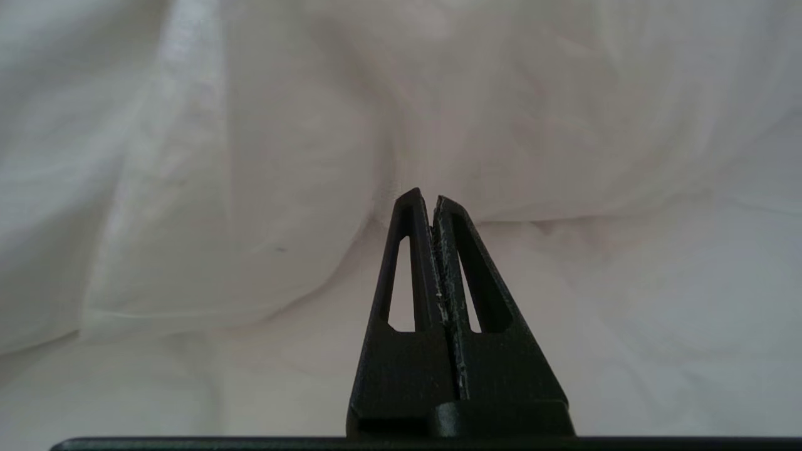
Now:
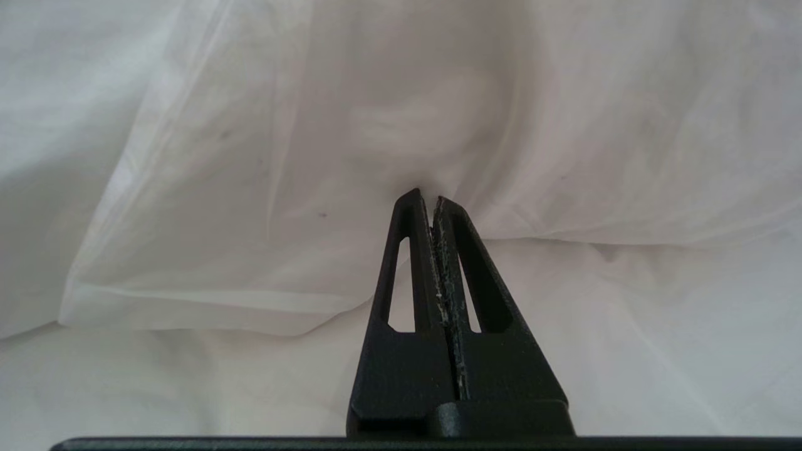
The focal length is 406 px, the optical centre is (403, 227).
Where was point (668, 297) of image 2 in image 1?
[601, 262]
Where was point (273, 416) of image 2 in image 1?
[263, 386]
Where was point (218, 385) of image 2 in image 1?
[218, 365]
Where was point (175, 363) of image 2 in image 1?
[183, 351]
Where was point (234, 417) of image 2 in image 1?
[232, 389]
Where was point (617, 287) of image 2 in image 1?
[555, 258]
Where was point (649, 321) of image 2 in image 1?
[583, 284]
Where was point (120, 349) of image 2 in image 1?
[139, 343]
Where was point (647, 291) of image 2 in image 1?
[582, 259]
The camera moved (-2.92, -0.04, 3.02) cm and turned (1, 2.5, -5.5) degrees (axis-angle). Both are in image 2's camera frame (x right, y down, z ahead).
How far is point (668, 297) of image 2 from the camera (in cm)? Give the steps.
Same point in image 1: (601, 262)
Lens distortion: small
Without the rotation = (601, 262) rotated by (-1, -2.5, 5.5) degrees = (575, 286)
Disparity in x = 575 − 668 = -93 px
Pixels from centre = 575 − 403 = 172 px
Depth = (focal length × move right − pixels from centre × move ahead) / disparity = (406 × (-2.92) − 172 × 3.02) / (-93) = (-1185.52 − 519.44) / (-93) = -1704.96 / (-93) = 18.3 cm
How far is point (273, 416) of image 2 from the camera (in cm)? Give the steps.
Same point in image 1: (263, 386)
Lens distortion: small
Without the rotation = (263, 386) rotated by (-1, -2.5, 5.5) degrees = (226, 382)
Disparity in x = 226 − 273 = -47 px
Pixels from centre = 226 − 403 = -177 px
Depth = (focal length × move right − pixels from centre × move ahead) / disparity = (406 × (-2.92) − (-177) × 3.02) / (-47) = (-1185.52 − (-534.54)) / (-47) = -650.98 / (-47) = 13.9 cm
